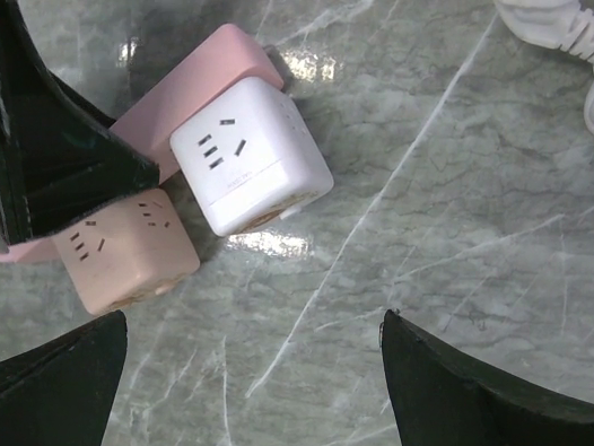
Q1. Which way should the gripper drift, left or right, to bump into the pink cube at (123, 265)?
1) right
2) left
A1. 2

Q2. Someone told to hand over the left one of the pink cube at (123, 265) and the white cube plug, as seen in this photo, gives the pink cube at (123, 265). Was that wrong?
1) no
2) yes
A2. 1

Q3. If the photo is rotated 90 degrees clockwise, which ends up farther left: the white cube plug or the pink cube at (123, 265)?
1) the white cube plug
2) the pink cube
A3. 2

